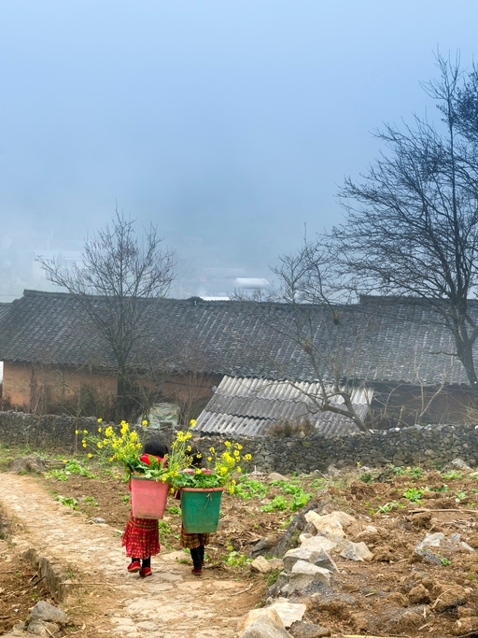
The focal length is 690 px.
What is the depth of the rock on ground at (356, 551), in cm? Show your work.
Edges: (339, 553), (373, 554)
Real size: about 32.6 cm
Size in pixels = sqrt((373 - 339)^2 + (554 - 553)^2) = 34 px
Distance from the camera = focal length * real size / size in pixels = 690 * 32.6 / 34 = 661.6 cm
